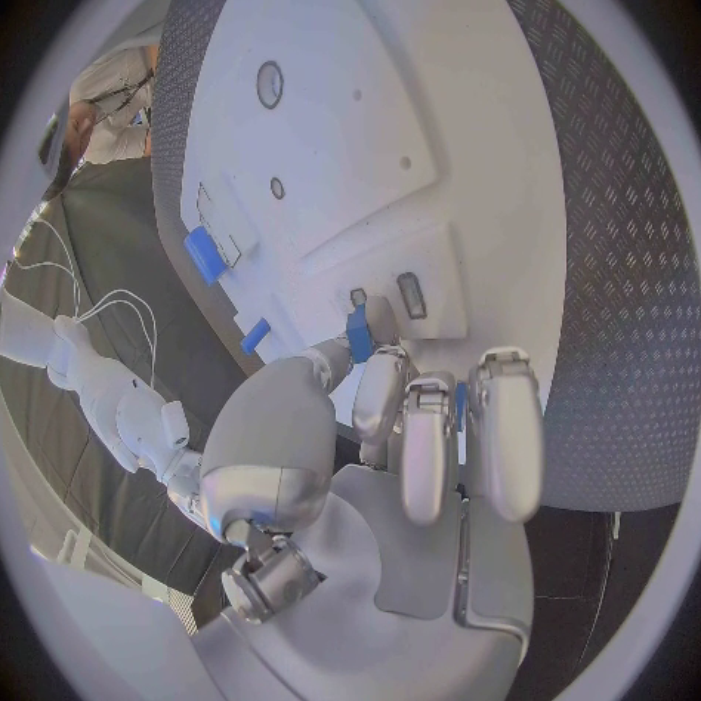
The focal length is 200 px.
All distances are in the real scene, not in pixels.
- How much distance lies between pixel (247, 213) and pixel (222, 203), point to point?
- 1.0in.
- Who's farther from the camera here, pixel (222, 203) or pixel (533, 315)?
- Pixel (222, 203).
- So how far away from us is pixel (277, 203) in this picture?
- 4.8in.
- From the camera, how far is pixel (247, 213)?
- 5.9in.
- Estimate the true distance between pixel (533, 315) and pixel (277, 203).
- 6.5in.
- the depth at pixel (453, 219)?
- 3.0in.
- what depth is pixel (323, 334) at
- 7.7in.
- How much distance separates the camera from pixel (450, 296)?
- 3.7in.
